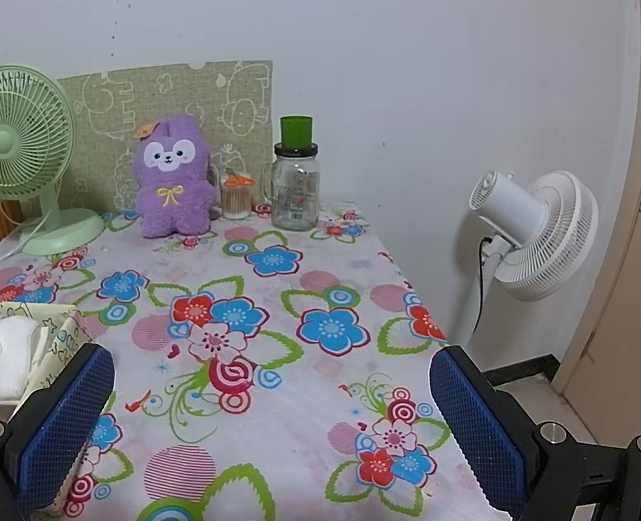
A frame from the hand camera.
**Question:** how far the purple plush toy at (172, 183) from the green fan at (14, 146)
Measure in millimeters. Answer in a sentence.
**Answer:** A string stretched from the purple plush toy at (172, 183) to the green fan at (14, 146) would measure 269 mm.

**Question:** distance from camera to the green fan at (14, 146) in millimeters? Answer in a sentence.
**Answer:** From where the picture was taken, the green fan at (14, 146) is about 414 mm away.

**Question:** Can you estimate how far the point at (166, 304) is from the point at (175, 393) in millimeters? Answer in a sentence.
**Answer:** Measured point to point, the point at (175, 393) and the point at (166, 304) are 148 mm apart.

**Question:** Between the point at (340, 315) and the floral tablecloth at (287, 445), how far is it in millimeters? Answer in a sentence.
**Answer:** The straight-line distance between the floral tablecloth at (287, 445) and the point at (340, 315) is 191 mm.

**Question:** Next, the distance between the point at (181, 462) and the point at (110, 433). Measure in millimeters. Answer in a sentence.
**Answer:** Between the point at (181, 462) and the point at (110, 433), the distance is 73 mm.

